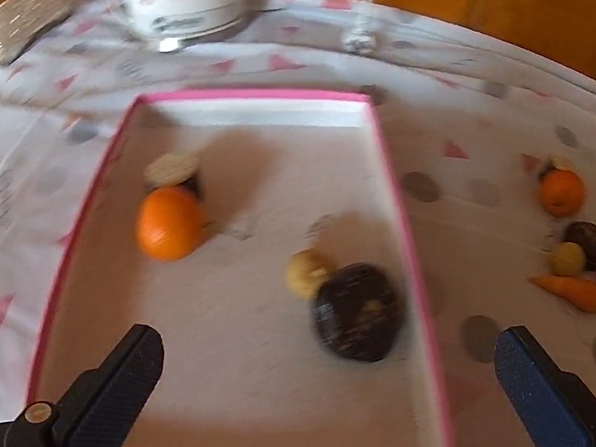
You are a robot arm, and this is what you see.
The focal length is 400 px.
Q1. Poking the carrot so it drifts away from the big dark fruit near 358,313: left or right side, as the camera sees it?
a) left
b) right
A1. a) left

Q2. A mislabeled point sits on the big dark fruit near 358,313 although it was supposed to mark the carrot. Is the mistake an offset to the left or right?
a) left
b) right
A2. a) left

